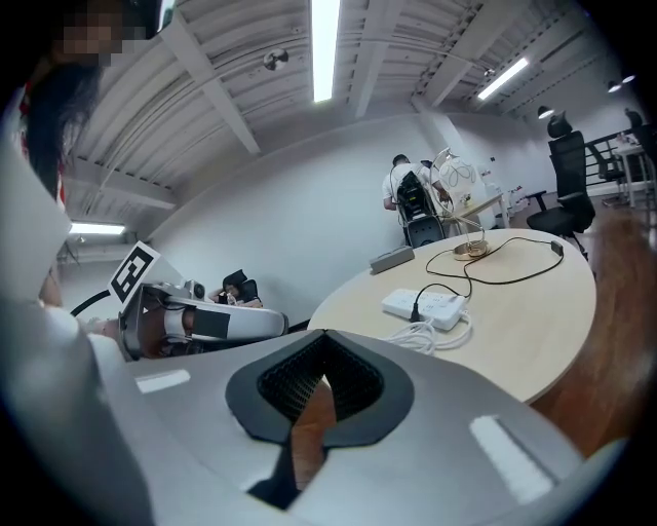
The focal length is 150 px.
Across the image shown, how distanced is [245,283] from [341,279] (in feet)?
3.346

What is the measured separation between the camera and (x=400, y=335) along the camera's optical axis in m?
0.262

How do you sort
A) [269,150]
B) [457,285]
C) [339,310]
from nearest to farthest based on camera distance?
[457,285], [339,310], [269,150]

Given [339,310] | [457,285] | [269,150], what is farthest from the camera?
[269,150]

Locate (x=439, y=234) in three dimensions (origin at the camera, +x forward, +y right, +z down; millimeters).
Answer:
(1141, 928, -197)

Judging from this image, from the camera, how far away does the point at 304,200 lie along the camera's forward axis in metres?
1.708

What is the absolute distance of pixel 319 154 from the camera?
1.703 meters

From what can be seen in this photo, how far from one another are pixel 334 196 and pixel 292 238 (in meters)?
0.693

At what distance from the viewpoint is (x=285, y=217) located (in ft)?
5.558

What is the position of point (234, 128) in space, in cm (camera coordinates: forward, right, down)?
(107.9, -91.2, -123.5)

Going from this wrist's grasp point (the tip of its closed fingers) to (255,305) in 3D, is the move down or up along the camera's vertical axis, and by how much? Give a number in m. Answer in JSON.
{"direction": "down", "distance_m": 0.330}

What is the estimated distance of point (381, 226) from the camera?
180.0 cm

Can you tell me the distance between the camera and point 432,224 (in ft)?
3.790

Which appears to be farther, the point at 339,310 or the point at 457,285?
the point at 339,310

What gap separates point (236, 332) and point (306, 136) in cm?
222.0

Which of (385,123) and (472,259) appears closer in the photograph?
(472,259)

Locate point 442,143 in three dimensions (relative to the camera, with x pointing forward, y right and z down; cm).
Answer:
(170.1, 170.5, -173.4)

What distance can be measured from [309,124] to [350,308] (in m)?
2.227

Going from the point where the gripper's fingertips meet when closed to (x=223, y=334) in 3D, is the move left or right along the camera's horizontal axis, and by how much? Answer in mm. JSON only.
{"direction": "left", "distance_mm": 76}

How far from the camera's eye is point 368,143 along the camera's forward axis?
5.770 ft

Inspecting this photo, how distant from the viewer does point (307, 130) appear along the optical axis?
163.3 cm

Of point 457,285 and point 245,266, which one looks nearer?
point 457,285

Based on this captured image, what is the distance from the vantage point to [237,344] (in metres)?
0.105

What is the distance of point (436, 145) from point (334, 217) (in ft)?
6.826

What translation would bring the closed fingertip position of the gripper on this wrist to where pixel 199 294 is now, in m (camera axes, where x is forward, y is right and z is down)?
(0.048, -0.153, -0.008)

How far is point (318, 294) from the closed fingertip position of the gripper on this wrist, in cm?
169.8

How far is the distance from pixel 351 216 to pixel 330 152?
867 millimetres
